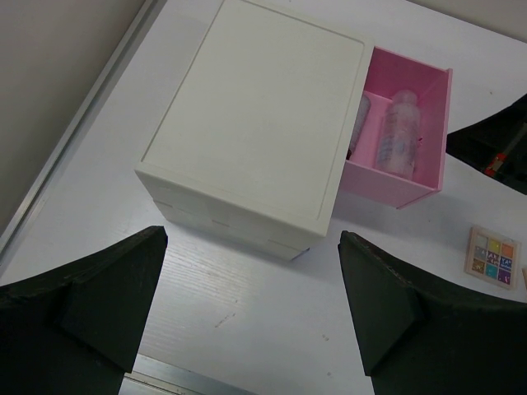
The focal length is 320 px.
**Tell me how wide the multicoloured palette is. Answer in millimetres. Answer in JSON.**
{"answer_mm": 73}

**Give me the depth of the bottle at column 398, row 144. Answer in millimetres. Answer in JSON.**
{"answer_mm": 357}

**How long is the pink drawer physically, in millimetres? Answer in JSON.**
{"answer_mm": 160}

**The pink drawer is how far from the camera, in millimetres? Answer in JSON.**
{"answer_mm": 377}

**What's the depth of the multicoloured palette in this frame, in millimetres? Answer in JSON.**
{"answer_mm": 453}

